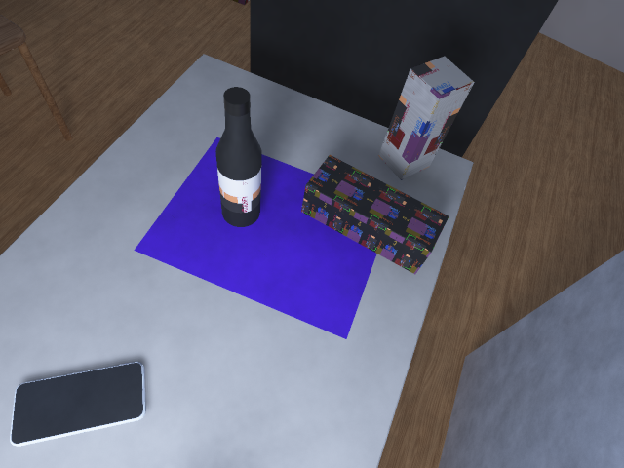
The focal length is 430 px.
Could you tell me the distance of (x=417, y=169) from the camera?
0.760 metres

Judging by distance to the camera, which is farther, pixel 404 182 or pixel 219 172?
pixel 404 182

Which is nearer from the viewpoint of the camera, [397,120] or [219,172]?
[219,172]

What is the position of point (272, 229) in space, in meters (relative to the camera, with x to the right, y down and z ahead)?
(-0.062, -0.007, 0.672)

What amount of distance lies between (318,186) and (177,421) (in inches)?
14.23

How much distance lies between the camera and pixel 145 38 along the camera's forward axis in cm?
210.6

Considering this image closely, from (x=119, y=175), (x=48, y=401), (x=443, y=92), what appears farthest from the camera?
(x=119, y=175)

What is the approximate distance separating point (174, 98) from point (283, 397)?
1.855 ft

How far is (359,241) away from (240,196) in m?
0.199

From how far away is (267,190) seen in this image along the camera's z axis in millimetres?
710

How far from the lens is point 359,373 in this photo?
22.46 inches

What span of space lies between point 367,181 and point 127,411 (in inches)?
17.41

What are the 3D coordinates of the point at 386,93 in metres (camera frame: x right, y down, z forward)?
(0.178, -0.336, 1.025)

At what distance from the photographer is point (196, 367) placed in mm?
550

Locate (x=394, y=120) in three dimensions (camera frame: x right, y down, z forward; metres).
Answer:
(0.135, -0.186, 0.702)

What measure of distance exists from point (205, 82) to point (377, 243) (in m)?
0.468

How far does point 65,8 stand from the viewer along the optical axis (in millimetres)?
2154

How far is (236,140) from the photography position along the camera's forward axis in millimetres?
526

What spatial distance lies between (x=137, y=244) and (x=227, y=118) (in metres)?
0.252

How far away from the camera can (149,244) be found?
0.633 m

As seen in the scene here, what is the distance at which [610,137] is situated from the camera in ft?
6.984

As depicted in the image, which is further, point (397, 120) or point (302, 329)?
point (397, 120)

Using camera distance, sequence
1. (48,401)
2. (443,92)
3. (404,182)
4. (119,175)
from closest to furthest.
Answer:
(48,401) < (443,92) < (119,175) < (404,182)
